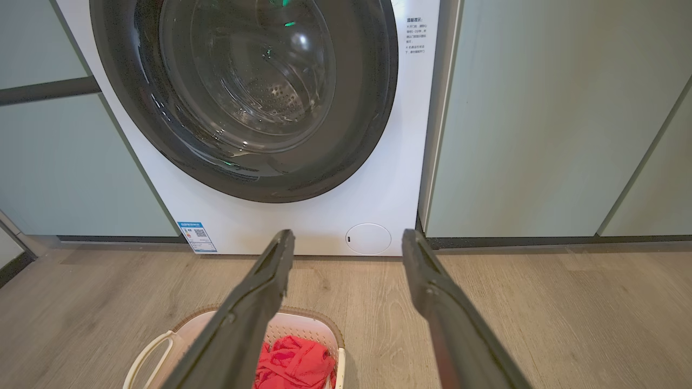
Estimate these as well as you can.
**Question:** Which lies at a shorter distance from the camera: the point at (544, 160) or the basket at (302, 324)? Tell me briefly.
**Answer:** It's the basket at (302, 324).

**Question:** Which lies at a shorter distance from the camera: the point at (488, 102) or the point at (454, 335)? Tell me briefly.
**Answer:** It's the point at (454, 335).

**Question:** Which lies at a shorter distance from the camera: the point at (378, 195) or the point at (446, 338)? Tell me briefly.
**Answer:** It's the point at (446, 338).

